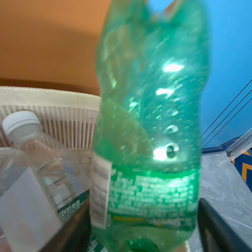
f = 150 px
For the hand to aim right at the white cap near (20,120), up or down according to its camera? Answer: Up.
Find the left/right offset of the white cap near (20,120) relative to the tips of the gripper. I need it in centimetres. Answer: Left by 14.1 cm.
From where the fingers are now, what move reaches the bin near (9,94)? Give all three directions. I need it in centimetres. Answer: Left by 14.2 cm, then up by 4.3 cm, then forward by 9.2 cm.
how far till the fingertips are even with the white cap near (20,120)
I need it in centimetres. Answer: 9.2 cm.
